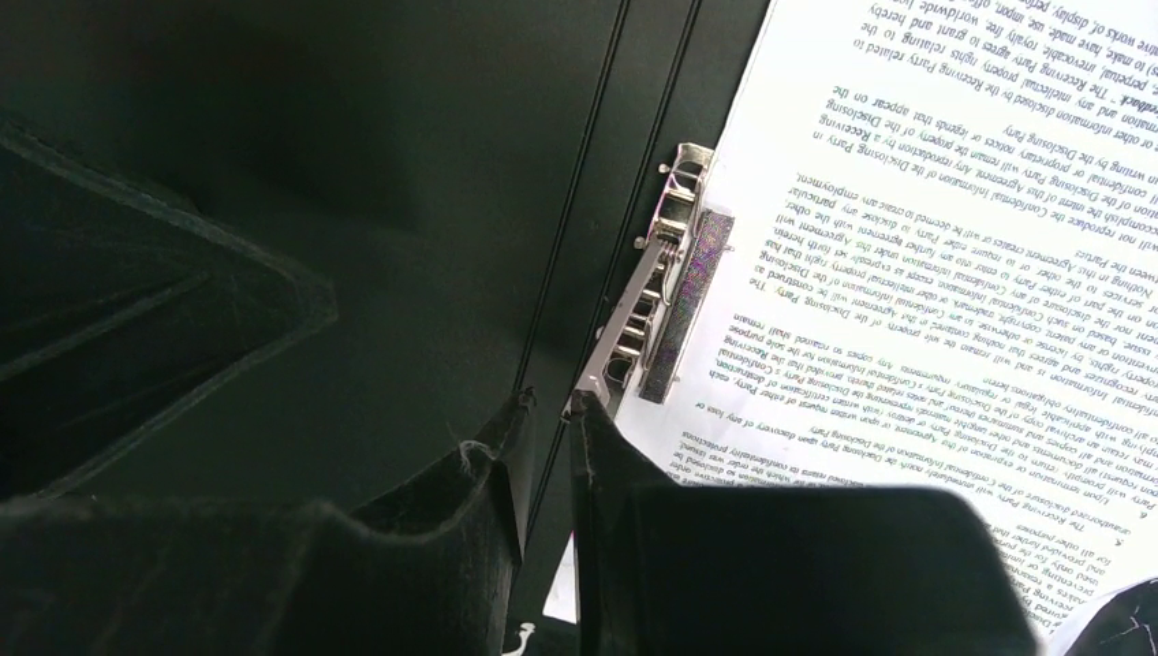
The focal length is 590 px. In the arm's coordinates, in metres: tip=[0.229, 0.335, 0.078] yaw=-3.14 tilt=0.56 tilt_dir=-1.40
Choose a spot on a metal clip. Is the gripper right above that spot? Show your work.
Metal clip: pixel (620, 356)
Spot straight below the gripper: (573, 330)
Error right in the picture ≈ 0.016 m
Error up in the picture ≈ -0.009 m
Picture right, in the arm's axes = (cos(yaw), sin(yaw)) = (cos(-3.14), sin(-3.14)) = (-1.000, -0.002)
Picture up, in the arm's axes = (-sin(yaw), cos(yaw)) = (0.002, -1.000)
Move = error right × picture right + error up × picture up = 0.016 × (-1.000, -0.002) + (-0.009) × (0.002, -1.000) = (-0.016, 0.009) m
Target = tip + move = (0.229, 0.335) + (-0.016, 0.009) = (0.213, 0.344) m
Length of the move = √((-0.016)² + 0.009²) = 0.018 m
Lined up (within 0.02 m)? 0.018 < 0.02, so yes
